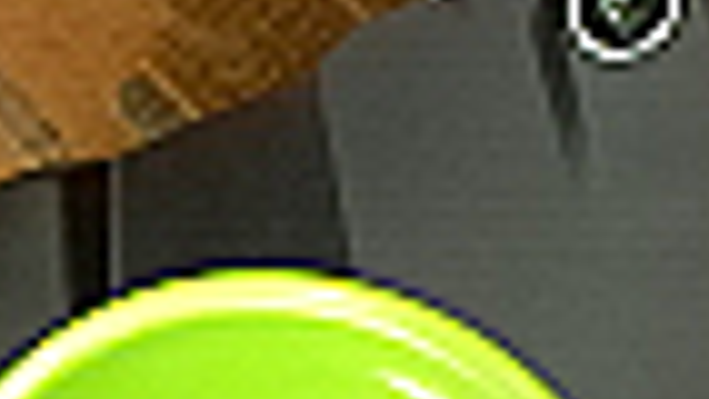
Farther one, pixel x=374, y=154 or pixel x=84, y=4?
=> Pixel x=84, y=4.
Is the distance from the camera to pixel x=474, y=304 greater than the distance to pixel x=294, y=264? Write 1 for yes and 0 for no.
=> 0
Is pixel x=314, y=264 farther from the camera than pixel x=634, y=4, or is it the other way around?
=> Pixel x=314, y=264.
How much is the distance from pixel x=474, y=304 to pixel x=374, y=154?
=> About 10.4 centimetres.
